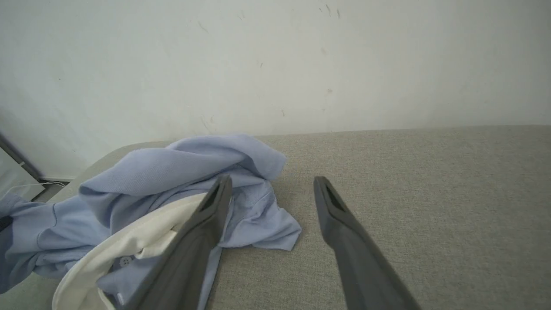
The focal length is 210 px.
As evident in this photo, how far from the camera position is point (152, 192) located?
204mm

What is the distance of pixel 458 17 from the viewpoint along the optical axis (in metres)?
0.357

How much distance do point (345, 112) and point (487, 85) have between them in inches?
10.81

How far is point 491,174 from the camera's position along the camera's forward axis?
0.268 metres

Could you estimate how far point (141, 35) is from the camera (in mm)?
537

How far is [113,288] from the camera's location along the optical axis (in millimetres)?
206

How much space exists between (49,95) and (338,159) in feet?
3.633

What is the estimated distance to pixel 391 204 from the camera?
25.6cm

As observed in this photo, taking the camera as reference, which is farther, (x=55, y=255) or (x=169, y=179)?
(x=55, y=255)

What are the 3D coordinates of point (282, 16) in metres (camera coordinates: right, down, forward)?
(0.013, -0.279, 0.430)

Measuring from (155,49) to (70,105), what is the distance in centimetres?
54.7

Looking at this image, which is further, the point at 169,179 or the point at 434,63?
the point at 434,63

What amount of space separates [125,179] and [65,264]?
0.177 metres

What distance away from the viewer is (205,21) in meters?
0.476

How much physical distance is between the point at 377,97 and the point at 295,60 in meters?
0.202

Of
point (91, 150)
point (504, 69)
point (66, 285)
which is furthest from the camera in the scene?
point (91, 150)

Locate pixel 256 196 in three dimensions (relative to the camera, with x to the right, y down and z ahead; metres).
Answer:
(-0.023, 0.050, 0.260)

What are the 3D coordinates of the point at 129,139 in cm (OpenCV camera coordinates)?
(-57.9, -6.3, 83.7)

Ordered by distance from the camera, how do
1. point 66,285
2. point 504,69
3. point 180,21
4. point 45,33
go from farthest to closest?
point 45,33 > point 180,21 > point 504,69 > point 66,285

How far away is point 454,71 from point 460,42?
0.054m

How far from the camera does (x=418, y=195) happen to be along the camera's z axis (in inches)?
10.20

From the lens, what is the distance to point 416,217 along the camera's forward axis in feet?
0.776

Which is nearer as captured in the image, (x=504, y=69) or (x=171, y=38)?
(x=504, y=69)
